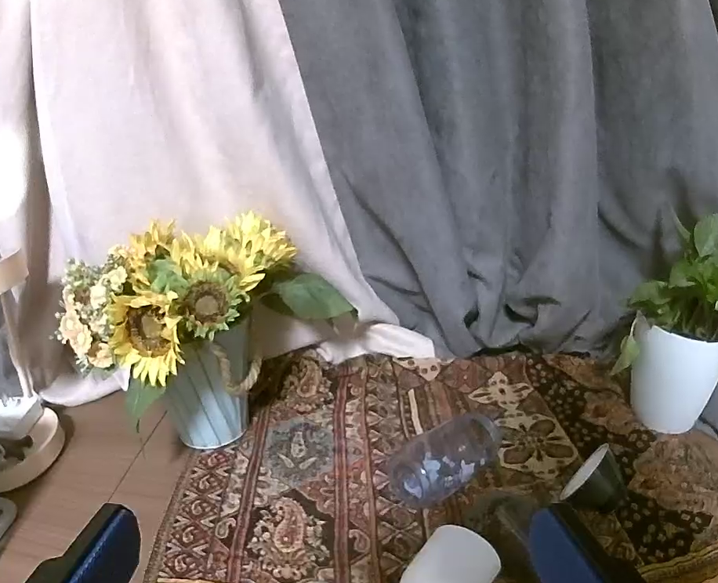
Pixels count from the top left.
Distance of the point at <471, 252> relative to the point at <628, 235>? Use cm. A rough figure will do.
24 cm
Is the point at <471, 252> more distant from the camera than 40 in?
No
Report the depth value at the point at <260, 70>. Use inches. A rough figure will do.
22 in
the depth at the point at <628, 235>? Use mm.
612 mm
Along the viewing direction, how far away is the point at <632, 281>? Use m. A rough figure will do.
0.65 m
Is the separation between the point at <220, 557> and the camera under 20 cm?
No
